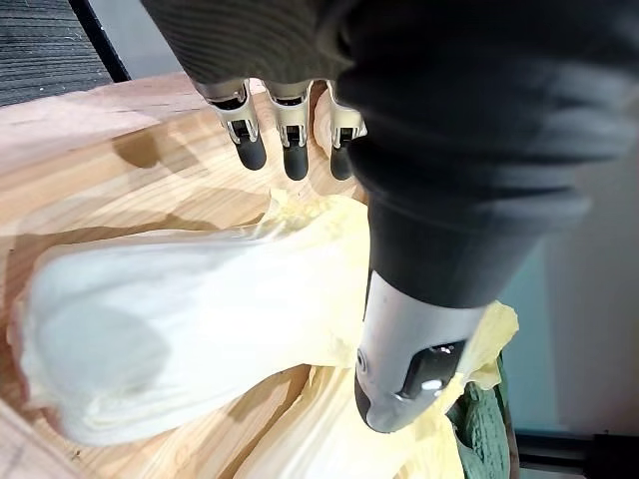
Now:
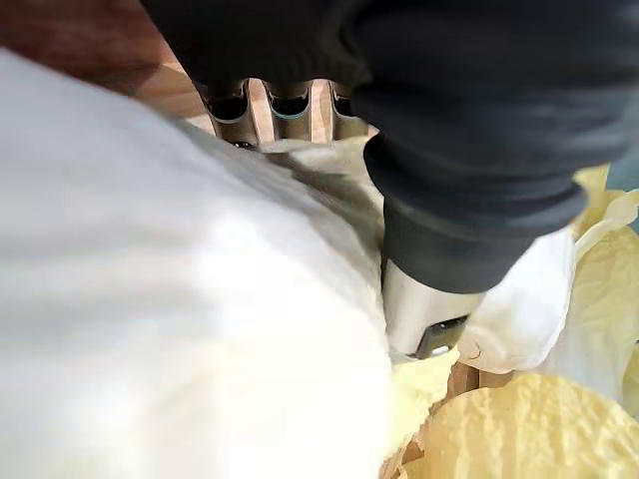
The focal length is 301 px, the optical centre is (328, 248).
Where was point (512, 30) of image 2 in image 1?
on the gripper
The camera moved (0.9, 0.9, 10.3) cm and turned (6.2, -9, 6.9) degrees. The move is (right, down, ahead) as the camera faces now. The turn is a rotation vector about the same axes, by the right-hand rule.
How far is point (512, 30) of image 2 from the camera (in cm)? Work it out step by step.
Same point in image 1: it moves with the camera, so can't triangulate
Depth ≈ 4.1 cm
